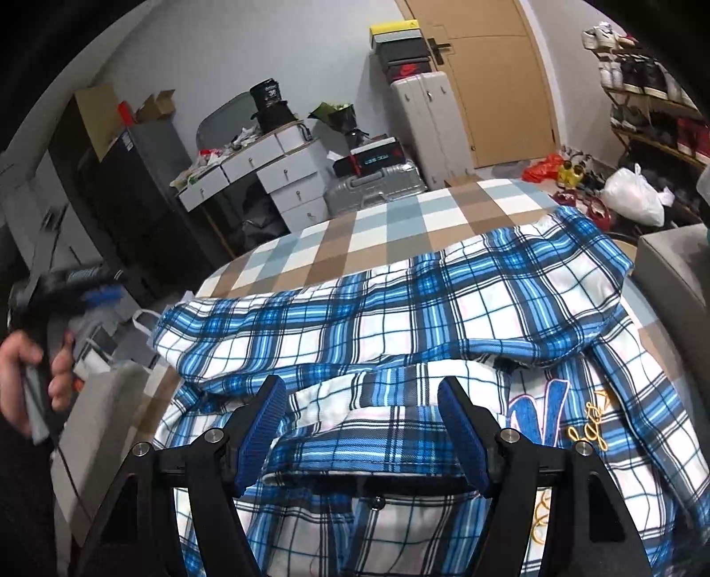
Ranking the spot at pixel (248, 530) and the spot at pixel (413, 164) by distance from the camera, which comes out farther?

the spot at pixel (413, 164)

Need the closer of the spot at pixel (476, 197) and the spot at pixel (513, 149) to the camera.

the spot at pixel (476, 197)

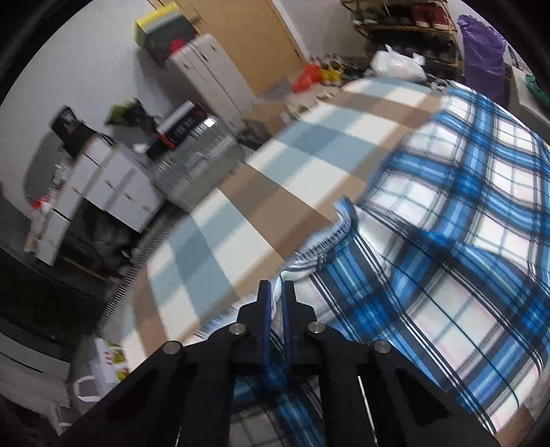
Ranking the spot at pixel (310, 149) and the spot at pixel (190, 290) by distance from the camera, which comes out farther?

the spot at pixel (310, 149)

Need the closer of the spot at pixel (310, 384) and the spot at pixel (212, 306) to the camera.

the spot at pixel (310, 384)

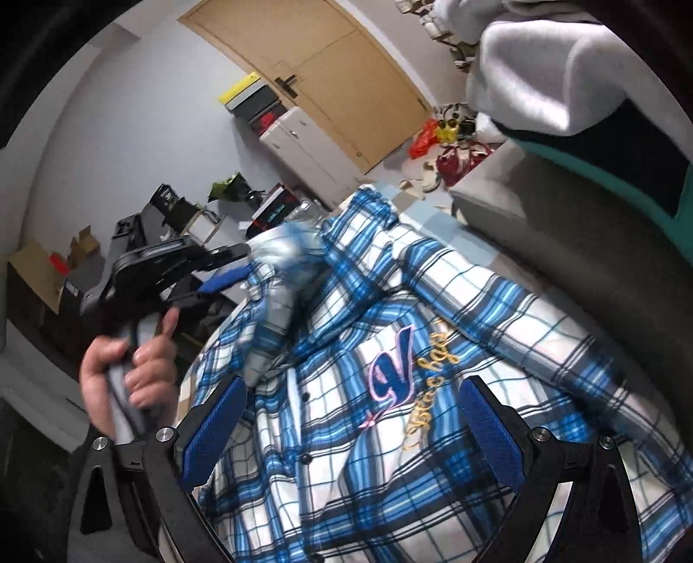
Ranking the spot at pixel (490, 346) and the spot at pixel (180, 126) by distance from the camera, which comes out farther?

the spot at pixel (180, 126)

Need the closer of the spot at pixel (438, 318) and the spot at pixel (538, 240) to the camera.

the spot at pixel (538, 240)

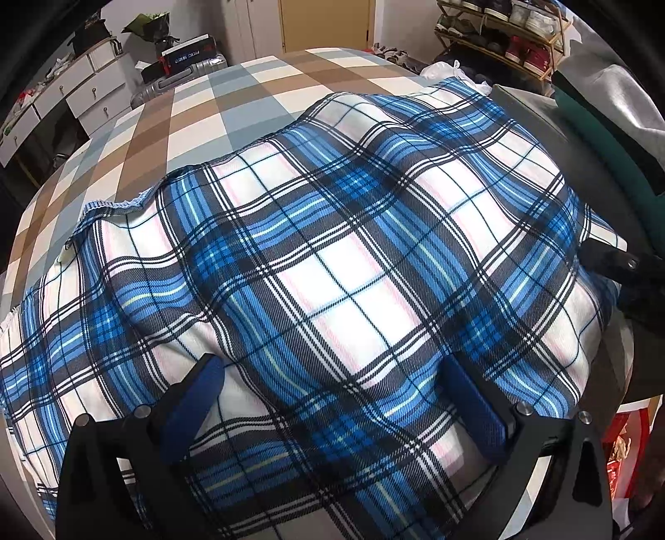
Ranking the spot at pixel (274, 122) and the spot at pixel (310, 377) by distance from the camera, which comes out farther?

the spot at pixel (274, 122)

